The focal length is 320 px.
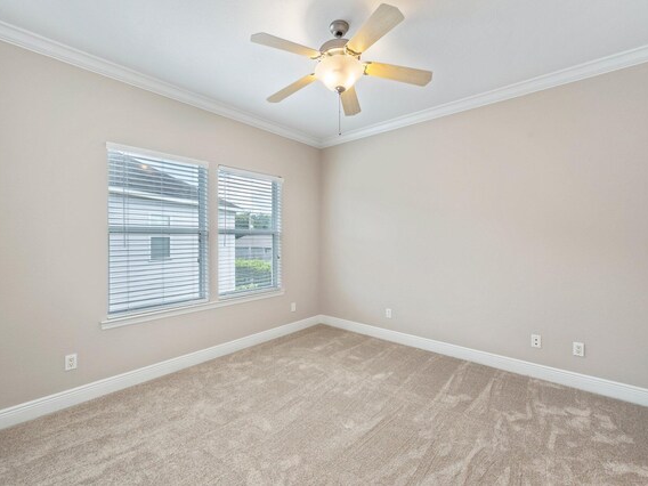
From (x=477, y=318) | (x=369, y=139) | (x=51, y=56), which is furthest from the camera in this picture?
(x=369, y=139)

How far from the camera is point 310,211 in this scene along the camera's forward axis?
447cm

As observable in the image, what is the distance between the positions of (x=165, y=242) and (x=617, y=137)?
3.95 meters

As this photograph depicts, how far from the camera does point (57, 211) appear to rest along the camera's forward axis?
7.78 ft

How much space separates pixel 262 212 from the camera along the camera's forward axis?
3.90 m

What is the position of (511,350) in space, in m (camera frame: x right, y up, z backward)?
(1.79, -1.03, -3.00)

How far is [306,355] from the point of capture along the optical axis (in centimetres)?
342

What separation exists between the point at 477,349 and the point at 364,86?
2825 millimetres

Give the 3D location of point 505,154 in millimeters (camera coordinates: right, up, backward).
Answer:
(1740, 845, -3005)

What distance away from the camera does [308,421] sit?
223cm

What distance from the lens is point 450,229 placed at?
3.39m

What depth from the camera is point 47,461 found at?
72.0 inches

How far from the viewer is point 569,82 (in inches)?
105

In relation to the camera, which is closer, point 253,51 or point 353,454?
point 353,454

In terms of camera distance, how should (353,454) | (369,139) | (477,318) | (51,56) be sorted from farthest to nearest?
(369,139), (477,318), (51,56), (353,454)

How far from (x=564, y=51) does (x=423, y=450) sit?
9.80 feet

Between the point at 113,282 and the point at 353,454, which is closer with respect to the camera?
the point at 353,454

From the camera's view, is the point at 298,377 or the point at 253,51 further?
the point at 298,377

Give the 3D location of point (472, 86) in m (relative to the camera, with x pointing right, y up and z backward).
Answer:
(1.36, 1.43, -2.88)

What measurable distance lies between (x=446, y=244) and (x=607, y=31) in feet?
6.66

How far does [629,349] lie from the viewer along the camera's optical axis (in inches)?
96.7

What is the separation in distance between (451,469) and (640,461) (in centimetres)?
112

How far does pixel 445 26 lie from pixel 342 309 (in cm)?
333
